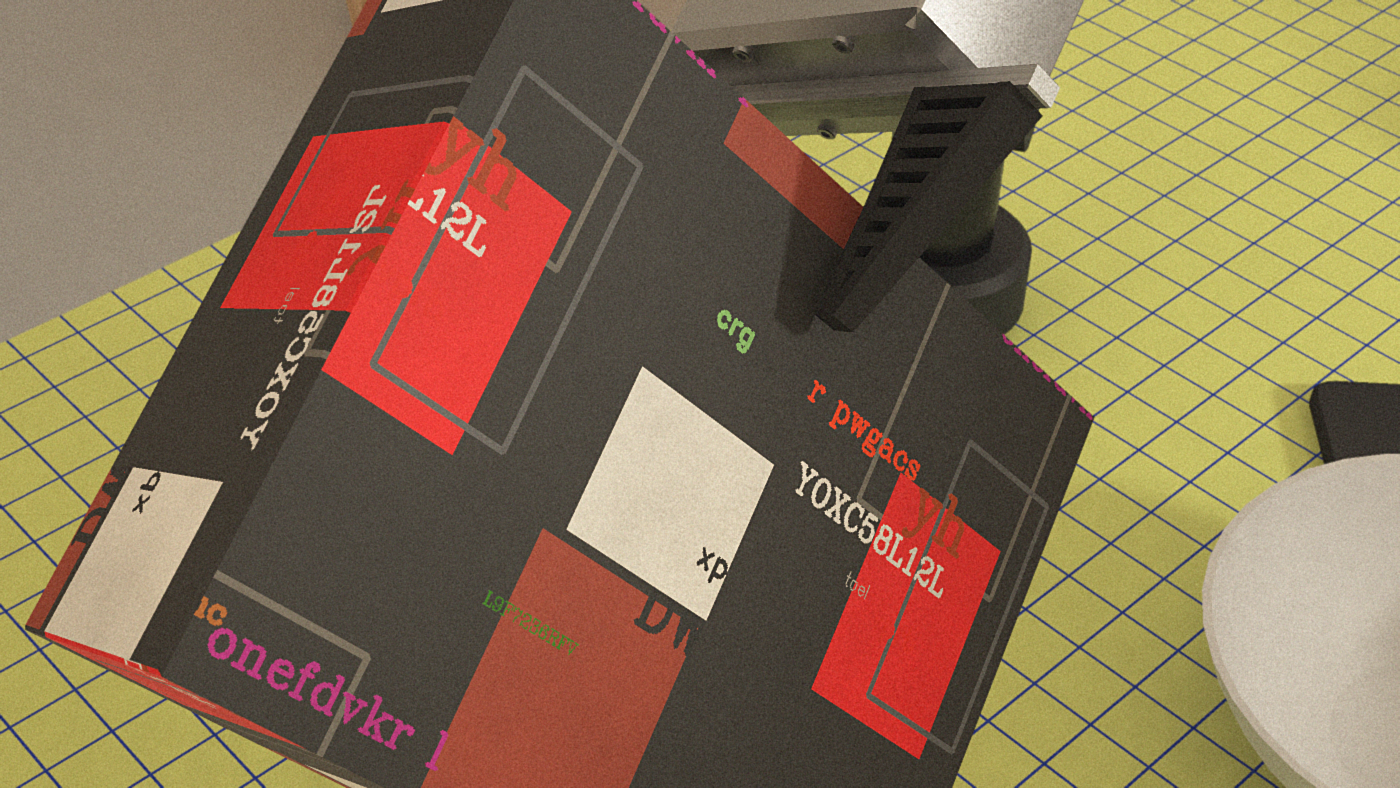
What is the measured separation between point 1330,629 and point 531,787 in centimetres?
39.3

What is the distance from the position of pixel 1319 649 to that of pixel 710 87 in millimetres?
379

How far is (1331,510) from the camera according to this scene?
2.225ft

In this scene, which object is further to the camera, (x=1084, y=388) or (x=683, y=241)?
(x=1084, y=388)

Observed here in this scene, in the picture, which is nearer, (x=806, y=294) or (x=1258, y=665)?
(x=806, y=294)

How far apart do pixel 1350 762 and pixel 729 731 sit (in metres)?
0.317

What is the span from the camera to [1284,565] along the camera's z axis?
672 mm

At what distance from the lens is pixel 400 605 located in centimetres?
35.5

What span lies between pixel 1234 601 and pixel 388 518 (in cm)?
38.3

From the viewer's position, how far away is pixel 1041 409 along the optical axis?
471 mm

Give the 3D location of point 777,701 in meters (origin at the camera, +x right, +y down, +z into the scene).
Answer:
(0.017, 0.066, 0.418)

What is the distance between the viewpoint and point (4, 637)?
68.3cm

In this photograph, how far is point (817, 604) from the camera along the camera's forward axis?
424 mm

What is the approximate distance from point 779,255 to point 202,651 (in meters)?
0.149

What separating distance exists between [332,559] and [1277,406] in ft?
1.734

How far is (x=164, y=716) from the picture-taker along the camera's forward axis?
657 millimetres

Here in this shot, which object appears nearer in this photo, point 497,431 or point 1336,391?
point 497,431

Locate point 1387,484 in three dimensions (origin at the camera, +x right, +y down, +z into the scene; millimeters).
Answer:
(240, 32, 680)

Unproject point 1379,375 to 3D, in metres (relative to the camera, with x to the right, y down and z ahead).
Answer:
(0.278, -0.008, 0.797)

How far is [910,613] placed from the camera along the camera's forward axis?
444 millimetres

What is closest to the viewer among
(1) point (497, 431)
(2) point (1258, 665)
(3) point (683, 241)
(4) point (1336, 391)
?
(1) point (497, 431)

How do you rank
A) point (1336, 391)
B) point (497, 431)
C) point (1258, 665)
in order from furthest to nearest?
point (1336, 391) → point (1258, 665) → point (497, 431)

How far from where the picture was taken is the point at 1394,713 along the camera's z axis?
658mm
